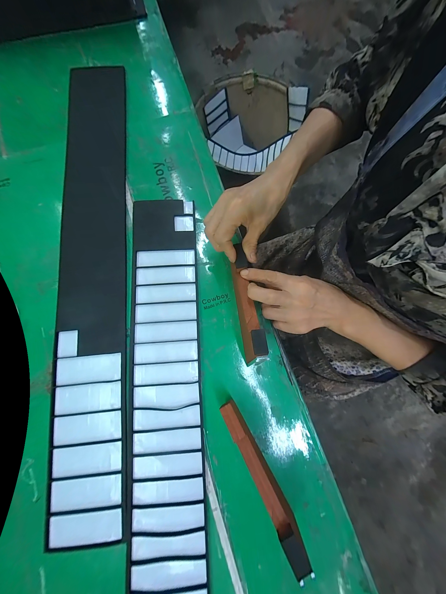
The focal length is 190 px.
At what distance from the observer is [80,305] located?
0.282m

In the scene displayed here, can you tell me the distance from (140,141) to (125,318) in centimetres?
31.3

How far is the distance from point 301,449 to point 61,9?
842 mm

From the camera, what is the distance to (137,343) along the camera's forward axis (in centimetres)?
27.1

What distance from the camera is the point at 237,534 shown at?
0.785 ft

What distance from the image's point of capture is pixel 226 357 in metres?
0.278

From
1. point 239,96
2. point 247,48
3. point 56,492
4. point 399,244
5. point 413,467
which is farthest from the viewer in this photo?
point 247,48

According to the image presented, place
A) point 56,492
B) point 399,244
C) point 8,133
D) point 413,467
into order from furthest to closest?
point 413,467 → point 8,133 → point 56,492 → point 399,244

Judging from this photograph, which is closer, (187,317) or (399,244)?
(399,244)

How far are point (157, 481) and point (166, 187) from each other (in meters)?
0.426

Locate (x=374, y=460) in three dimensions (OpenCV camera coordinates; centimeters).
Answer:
(70.6, 76.0, 89.3)

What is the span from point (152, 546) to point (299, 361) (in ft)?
1.046

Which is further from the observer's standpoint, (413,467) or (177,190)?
(413,467)

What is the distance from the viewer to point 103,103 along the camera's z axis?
1.149 ft

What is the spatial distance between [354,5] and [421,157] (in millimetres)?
2467

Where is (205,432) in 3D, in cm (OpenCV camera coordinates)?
(-2.3, 18.2, 25.8)

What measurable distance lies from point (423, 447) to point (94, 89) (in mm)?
1628

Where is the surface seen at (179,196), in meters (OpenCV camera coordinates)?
(-0.073, -0.169, 0.322)

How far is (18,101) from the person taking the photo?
343 mm

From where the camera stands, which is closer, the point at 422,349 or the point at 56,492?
the point at 422,349

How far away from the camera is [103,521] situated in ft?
0.770

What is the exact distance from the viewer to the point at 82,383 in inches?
10.33

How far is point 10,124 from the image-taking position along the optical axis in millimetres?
335
